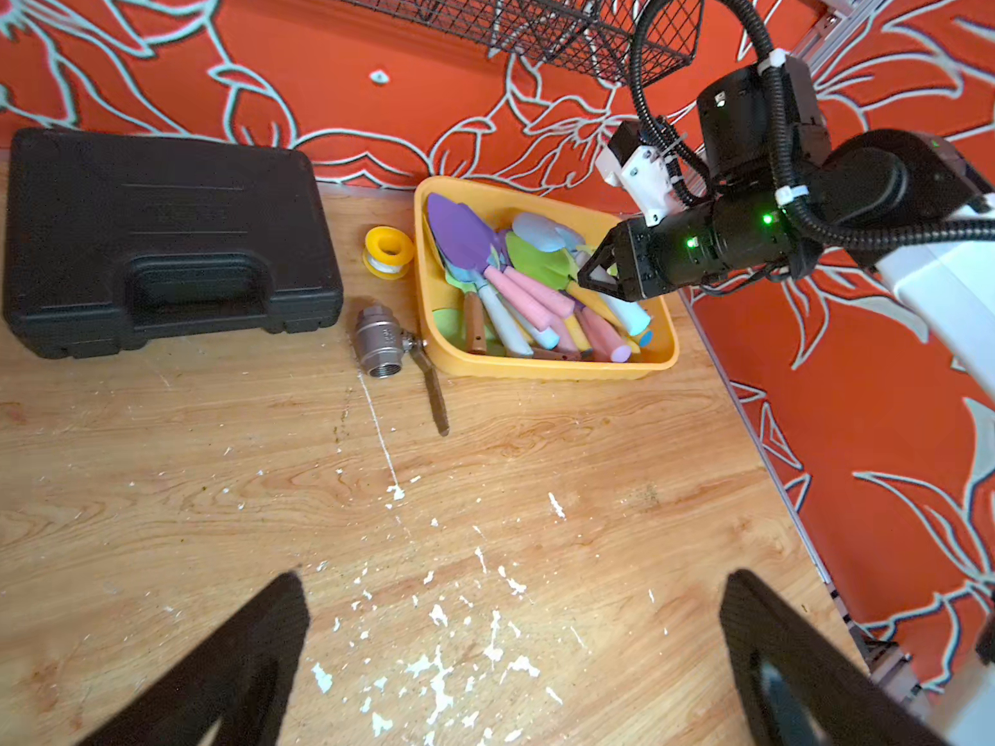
Question: to reach the black tool case at (167, 237) the gripper should move how much each direction in its frame
[meters] No need to be exact. Return JSON. Positive means right and down and forward.
Answer: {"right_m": -0.30, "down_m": 0.00, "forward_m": 0.31}

Question: How much lateral travel brings the tool tip in line with the metal valve at (382, 340), in meters? No need to be exact. Return JSON. Positive means right.
Answer: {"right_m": -0.13}

Question: What forward advance puts the fingertips level with the metal valve at (382, 340), in meters? No need to be exact. Return JSON.
Answer: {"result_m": 0.33}

